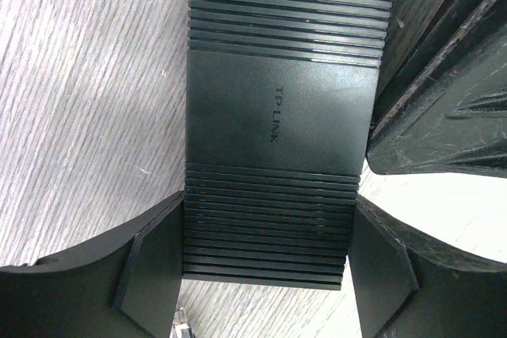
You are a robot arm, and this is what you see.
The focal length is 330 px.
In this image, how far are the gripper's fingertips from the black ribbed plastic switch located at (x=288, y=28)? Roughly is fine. Approximately 0.07 meters
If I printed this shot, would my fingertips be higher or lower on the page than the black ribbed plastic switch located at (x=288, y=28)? Lower
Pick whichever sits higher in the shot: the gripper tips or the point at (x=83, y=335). The gripper tips
